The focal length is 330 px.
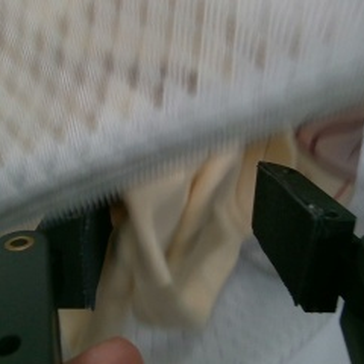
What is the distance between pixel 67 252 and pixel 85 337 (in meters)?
0.03

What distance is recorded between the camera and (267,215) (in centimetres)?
9.5

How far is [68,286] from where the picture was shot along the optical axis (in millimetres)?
80

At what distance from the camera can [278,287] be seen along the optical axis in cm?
14.9

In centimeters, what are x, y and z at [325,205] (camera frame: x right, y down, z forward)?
(3.3, 0.5, 7.9)

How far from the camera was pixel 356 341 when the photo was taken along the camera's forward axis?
0.07 meters

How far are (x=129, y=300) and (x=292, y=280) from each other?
5.0 cm

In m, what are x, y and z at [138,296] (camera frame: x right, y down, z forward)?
(-0.014, 0.036, 0.103)

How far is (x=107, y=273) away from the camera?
99mm

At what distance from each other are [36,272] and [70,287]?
2.3 centimetres

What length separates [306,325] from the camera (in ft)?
0.47

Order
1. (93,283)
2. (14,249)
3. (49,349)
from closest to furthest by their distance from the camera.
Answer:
(49,349)
(14,249)
(93,283)

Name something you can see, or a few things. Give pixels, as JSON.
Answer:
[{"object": "cream cloth", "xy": [170, 250]}, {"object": "white mesh bag", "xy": [57, 98]}]

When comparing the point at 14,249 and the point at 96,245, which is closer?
the point at 14,249

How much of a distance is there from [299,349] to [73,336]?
0.09 metres

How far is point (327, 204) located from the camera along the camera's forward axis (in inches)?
3.16

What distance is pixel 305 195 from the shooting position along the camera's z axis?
8.4 cm

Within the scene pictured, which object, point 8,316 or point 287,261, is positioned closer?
point 8,316
